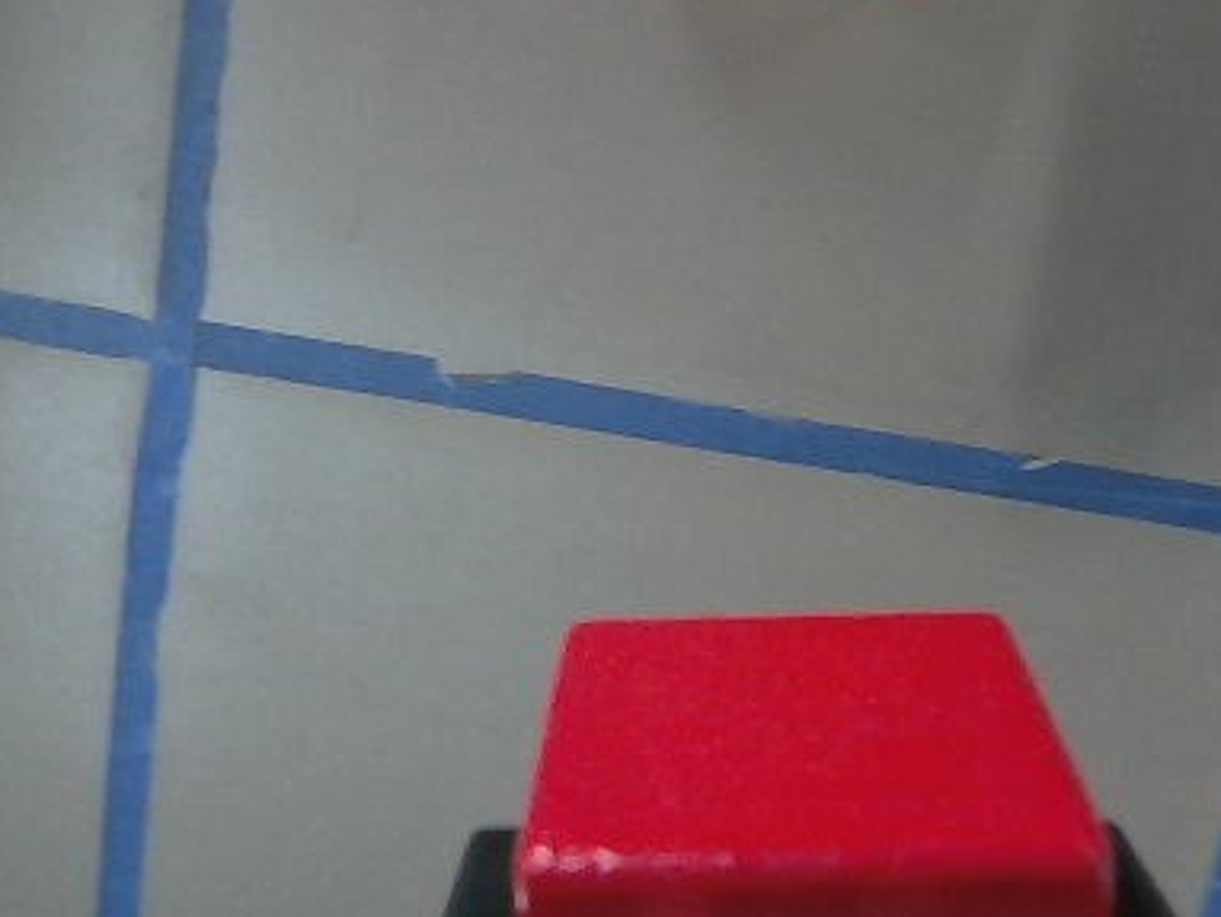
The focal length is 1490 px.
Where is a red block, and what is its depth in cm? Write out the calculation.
Location: (819, 883)
Endpoints: (516, 875), (1110, 875)
Size in the image = 1110 - 516 = 594 px
Actual size ~ 4.9 cm
Depth = focal length * actual size / size in the image = 1490 * 4.9 / 594 = 12.3 cm
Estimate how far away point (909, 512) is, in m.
0.31
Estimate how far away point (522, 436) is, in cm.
31.0
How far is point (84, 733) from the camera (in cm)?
33.1
